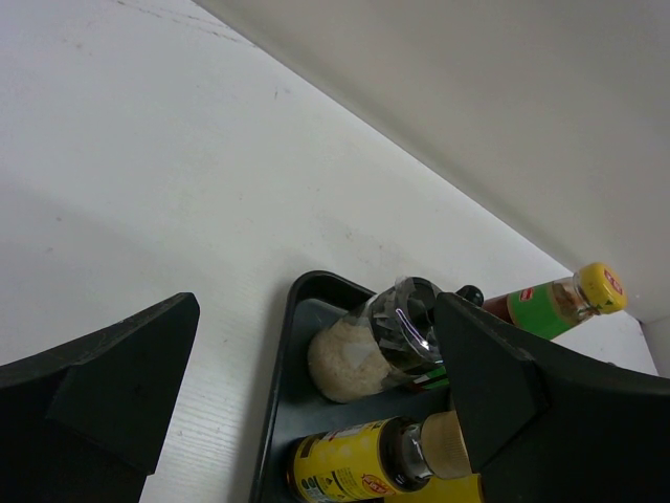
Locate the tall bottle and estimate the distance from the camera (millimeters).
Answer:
[555,304], 268 millimeters

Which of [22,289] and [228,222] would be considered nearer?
[22,289]

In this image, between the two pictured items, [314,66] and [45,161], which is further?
[314,66]

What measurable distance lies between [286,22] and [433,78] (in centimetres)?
19.9

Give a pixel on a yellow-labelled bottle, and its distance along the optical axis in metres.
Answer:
(351,466), 0.220 metres

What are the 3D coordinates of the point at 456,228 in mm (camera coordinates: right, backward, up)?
(178, -559, 39)

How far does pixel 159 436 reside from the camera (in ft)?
0.39

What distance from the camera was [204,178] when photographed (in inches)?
14.09

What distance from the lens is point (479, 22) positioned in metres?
0.46

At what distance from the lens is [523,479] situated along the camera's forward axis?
3.28 inches

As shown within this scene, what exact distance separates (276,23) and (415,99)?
202 millimetres

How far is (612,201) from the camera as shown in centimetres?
61.4

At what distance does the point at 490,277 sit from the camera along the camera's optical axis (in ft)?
1.79

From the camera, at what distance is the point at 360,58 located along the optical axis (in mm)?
520

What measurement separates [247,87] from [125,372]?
0.42 metres

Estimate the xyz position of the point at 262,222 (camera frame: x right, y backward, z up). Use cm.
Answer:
(-5.9, -37.0, 3.1)

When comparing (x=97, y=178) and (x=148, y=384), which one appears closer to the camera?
(x=148, y=384)

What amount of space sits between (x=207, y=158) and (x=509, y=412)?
0.34 m

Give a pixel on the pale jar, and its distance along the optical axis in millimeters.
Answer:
[351, 356], 282 millimeters

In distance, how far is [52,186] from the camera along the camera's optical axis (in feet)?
0.93
